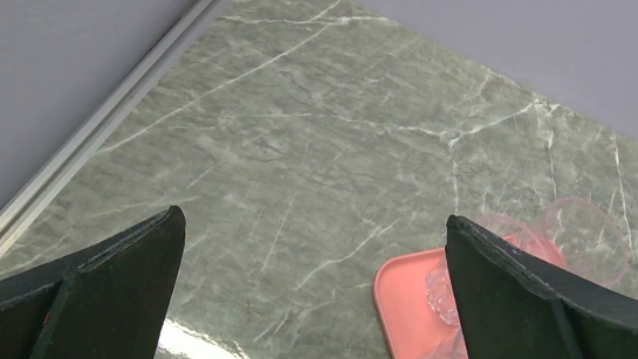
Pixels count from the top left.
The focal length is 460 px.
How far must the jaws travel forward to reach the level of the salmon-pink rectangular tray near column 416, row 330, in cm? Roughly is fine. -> 7 centimetres
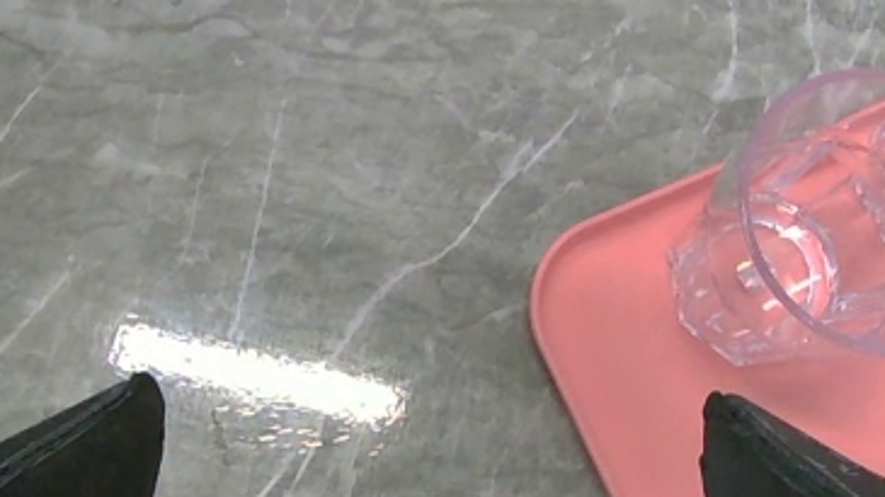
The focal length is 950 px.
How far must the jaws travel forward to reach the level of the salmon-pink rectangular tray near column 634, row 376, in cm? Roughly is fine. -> 11 centimetres
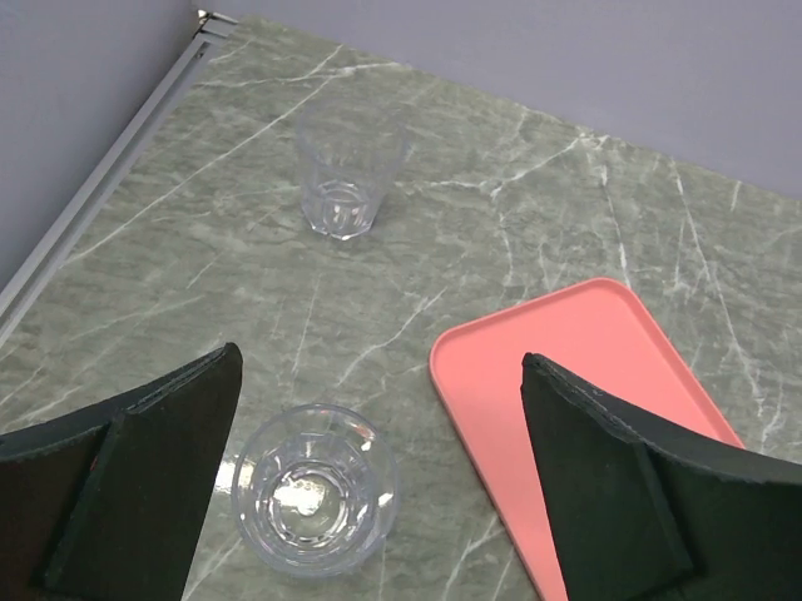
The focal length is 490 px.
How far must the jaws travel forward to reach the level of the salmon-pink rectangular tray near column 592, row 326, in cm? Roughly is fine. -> 18 centimetres
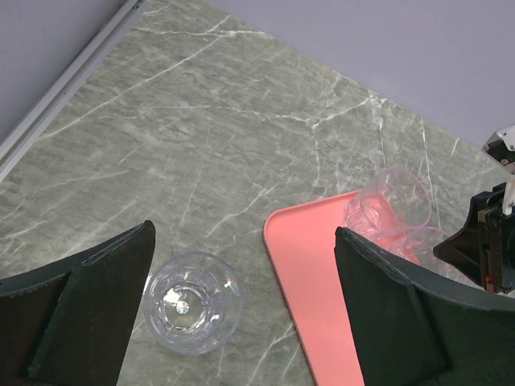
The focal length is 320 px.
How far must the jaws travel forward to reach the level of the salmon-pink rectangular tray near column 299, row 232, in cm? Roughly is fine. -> 15 centimetres
